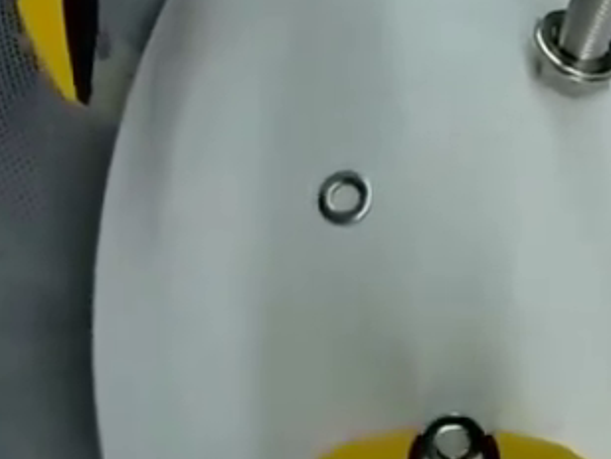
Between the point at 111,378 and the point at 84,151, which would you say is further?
the point at 84,151

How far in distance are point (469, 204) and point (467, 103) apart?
0.041 metres

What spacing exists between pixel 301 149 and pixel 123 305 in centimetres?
9.8

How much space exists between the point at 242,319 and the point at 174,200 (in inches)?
2.34

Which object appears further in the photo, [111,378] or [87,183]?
[87,183]

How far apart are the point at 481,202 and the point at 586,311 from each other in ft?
0.167

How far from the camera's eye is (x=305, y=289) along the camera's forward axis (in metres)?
0.142

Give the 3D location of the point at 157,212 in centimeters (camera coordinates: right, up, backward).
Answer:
(-6.4, 0.8, -17.3)

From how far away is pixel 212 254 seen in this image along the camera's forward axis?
15.8 centimetres

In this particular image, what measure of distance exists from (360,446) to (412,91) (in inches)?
4.92

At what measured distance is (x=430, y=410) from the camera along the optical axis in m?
0.117

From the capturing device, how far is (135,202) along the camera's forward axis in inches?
7.07

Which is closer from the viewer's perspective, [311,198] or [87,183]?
[311,198]

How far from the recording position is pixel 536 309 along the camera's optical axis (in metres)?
0.116

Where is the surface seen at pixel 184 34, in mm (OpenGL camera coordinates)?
(-72, 104, -207)

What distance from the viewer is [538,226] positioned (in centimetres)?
12.3

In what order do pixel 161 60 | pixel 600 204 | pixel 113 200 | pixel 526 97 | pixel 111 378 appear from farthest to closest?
pixel 161 60 → pixel 113 200 → pixel 111 378 → pixel 526 97 → pixel 600 204

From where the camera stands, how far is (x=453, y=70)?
15.0 cm

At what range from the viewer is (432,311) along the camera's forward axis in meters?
0.126

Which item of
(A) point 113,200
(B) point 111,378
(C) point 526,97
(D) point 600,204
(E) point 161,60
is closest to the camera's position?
(D) point 600,204

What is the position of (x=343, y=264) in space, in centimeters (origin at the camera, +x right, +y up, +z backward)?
(1.2, -1.2, -14.0)

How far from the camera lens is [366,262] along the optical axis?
13.8cm
